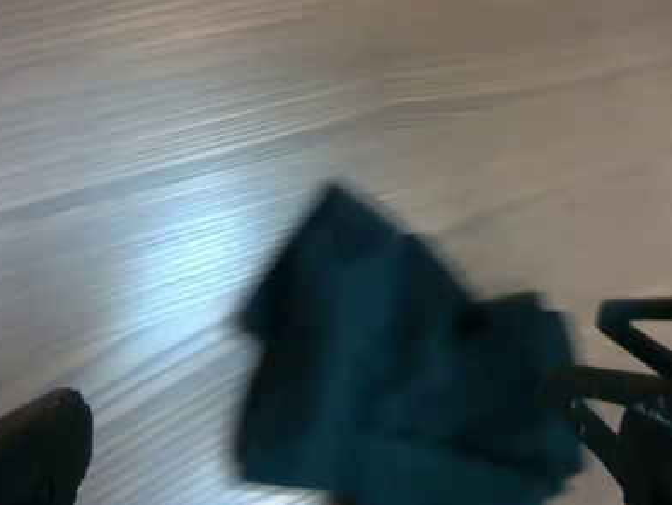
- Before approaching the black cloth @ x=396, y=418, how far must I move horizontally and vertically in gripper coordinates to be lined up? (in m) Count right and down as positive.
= (+0.026, +0.215)
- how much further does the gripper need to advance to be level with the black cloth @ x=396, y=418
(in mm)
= 212
